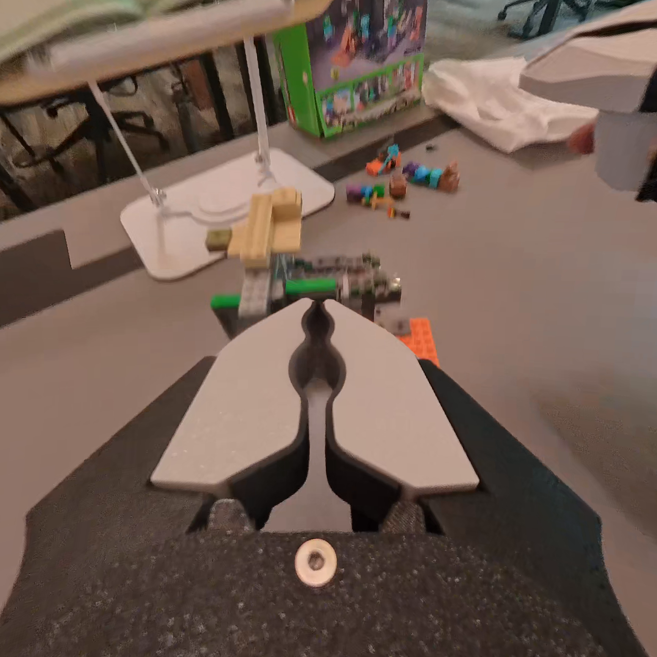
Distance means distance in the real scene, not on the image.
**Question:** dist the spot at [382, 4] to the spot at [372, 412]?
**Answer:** 54.2 cm.

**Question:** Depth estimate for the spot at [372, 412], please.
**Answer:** 7.9 cm.

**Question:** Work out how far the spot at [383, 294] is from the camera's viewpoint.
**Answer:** 21.4 cm.

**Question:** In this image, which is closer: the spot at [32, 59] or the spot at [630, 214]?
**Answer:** The spot at [32, 59].

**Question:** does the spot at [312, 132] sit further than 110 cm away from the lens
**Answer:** No.

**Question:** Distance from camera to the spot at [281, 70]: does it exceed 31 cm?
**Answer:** Yes.

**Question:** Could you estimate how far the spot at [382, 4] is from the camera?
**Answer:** 41.9 cm.

